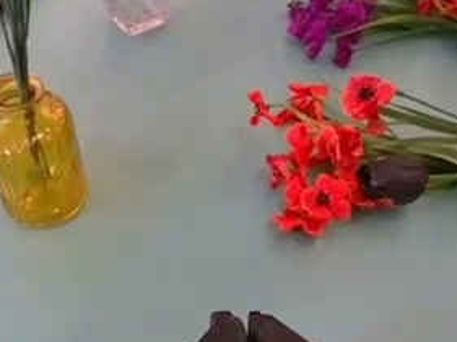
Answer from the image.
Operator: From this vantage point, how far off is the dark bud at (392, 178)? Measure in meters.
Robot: About 0.356 meters.
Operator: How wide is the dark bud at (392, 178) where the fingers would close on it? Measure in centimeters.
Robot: About 4.5 centimeters.
